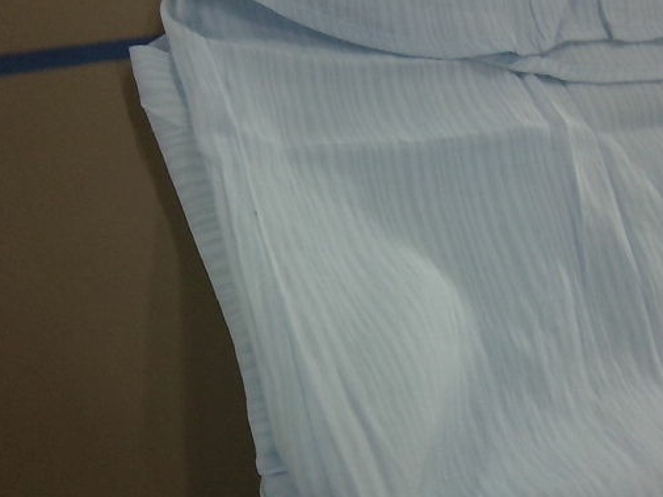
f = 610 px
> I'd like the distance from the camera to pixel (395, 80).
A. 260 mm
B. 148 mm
A
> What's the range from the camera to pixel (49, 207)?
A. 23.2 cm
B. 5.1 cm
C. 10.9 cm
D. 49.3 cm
A
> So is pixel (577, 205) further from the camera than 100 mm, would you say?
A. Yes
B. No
A
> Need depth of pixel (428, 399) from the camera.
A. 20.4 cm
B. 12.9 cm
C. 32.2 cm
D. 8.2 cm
A
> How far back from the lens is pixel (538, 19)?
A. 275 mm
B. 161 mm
A
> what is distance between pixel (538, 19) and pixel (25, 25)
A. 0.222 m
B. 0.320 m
A
